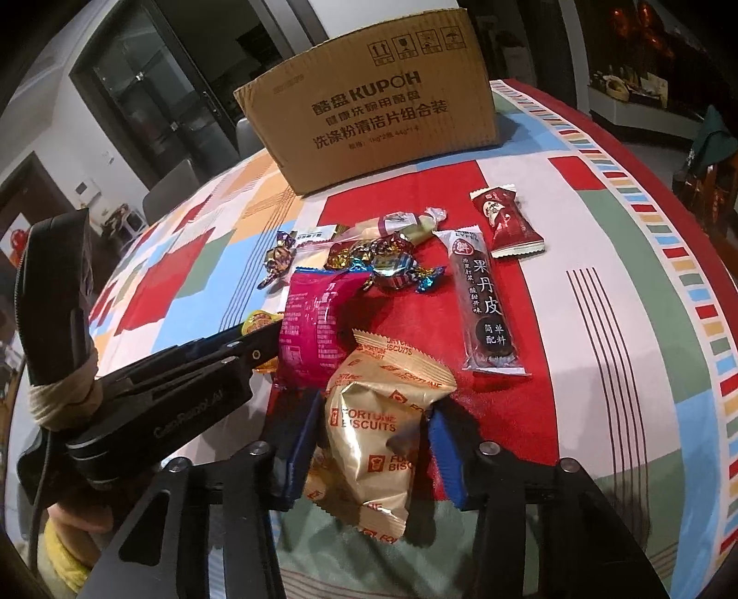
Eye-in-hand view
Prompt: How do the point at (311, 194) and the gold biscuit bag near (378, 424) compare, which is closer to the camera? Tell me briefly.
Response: The gold biscuit bag near (378, 424) is nearer the lens.

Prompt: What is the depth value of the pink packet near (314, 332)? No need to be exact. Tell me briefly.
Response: It's about 14 cm away.

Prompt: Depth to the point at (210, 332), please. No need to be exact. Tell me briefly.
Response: Around 22 cm.

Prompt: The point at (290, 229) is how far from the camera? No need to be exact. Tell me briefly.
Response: The point at (290, 229) sits about 27 cm away.

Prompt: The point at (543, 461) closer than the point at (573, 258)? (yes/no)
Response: Yes.

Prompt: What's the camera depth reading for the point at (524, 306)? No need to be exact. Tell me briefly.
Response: It's roughly 14 cm from the lens.

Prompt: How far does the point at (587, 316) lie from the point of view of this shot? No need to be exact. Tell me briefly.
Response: 12 cm from the camera.

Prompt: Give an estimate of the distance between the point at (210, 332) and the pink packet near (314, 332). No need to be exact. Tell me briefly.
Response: My estimate is 14 cm.

